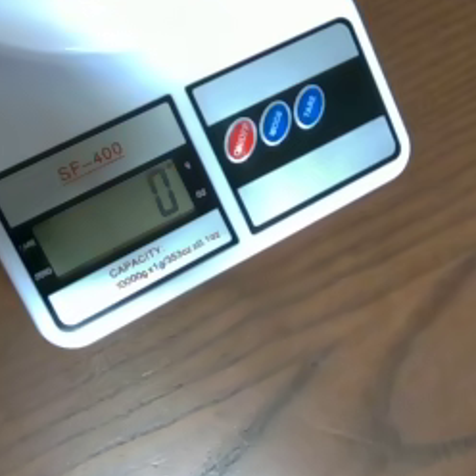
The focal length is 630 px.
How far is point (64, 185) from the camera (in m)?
0.20
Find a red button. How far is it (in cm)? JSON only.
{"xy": [240, 133], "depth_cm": 21.6}
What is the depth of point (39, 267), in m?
0.20
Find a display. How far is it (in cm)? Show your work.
Location: (87, 233)
Edge pixels: (46, 254), (183, 185)
Size in the image = sqrt((183 - 46)^2 + (254 - 185)^2) = 153 px
Real size ≈ 5.1 cm
Depth = focal length * real size / size in the image = 630 * 5.1 / 153 = 21.0 cm
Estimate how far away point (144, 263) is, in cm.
20.9
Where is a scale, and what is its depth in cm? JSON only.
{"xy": [152, 93], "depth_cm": 20.7}
